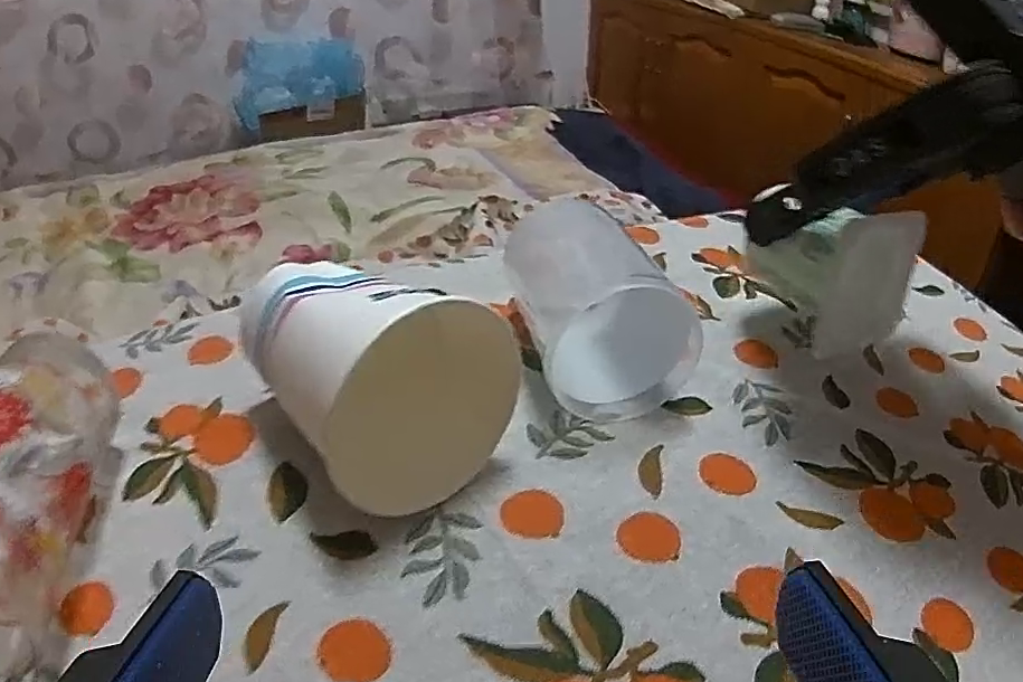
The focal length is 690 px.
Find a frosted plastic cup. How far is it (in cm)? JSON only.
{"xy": [614, 328], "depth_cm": 24.4}
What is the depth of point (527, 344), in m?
0.29
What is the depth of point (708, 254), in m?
0.36
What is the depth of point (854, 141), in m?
0.19
